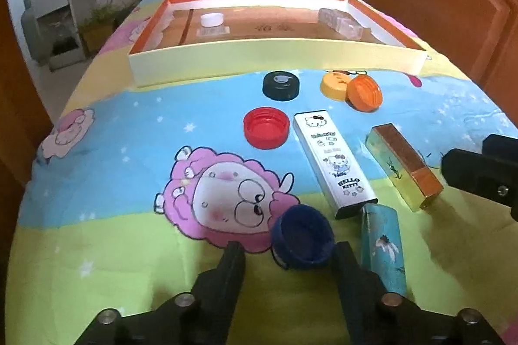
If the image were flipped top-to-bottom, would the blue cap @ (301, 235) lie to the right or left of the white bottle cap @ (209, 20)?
Right
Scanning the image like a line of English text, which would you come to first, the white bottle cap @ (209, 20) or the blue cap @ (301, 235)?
The white bottle cap
